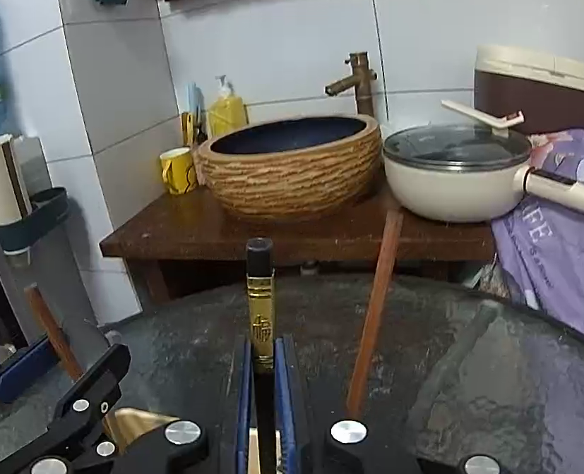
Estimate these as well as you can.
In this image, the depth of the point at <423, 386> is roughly 41.9 centimeters.
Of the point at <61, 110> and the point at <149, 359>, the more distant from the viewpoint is the point at <61, 110>.
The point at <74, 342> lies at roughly 20.9 centimeters from the camera.
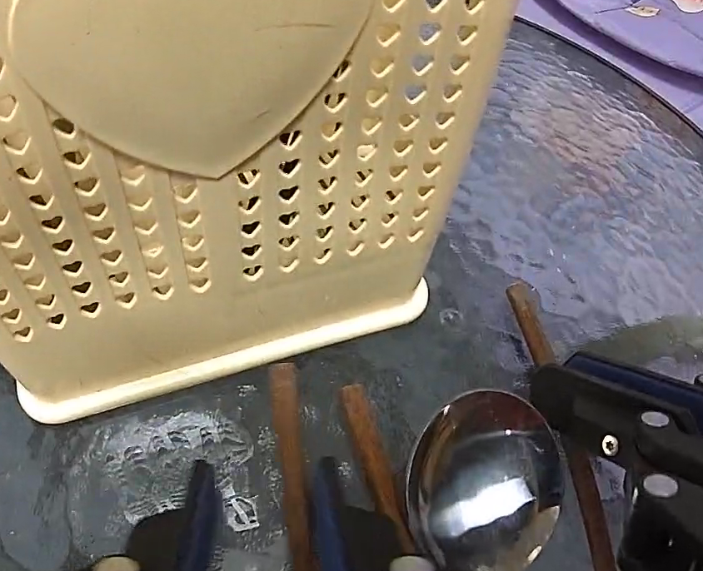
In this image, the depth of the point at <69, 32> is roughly 5.9 centimeters.
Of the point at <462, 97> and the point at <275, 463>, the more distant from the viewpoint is the point at <275, 463>.
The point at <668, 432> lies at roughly 9.2 centimeters from the camera.
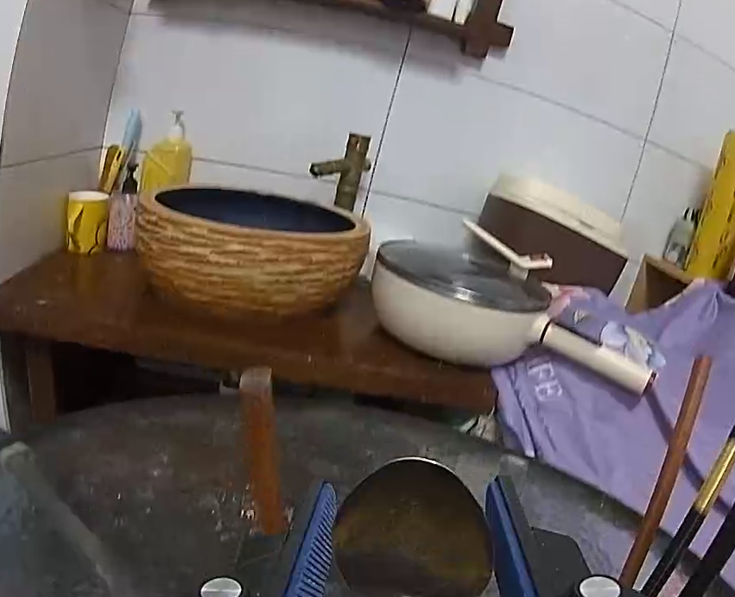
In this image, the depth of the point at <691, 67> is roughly 104.6 centimeters.
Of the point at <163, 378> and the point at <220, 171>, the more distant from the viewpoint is the point at <220, 171>.
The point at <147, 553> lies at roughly 33.2 centimeters from the camera.
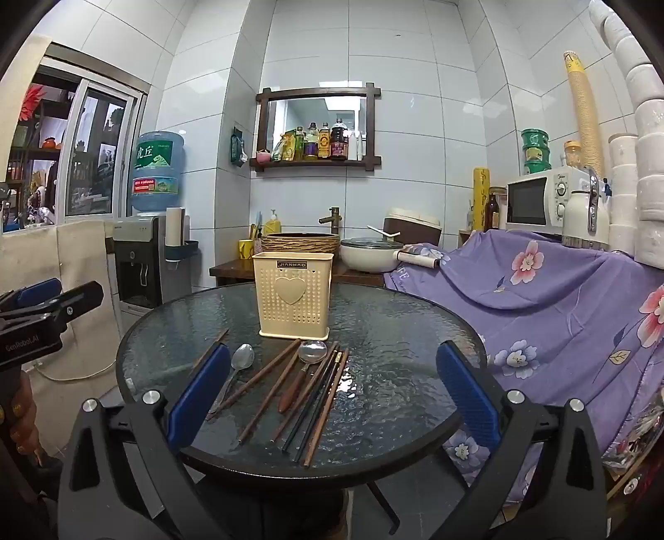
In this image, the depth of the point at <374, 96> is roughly 129.2 centimeters.
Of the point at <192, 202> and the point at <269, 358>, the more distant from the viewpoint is the point at <192, 202>.
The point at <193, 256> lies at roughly 118.6 centimeters from the camera.
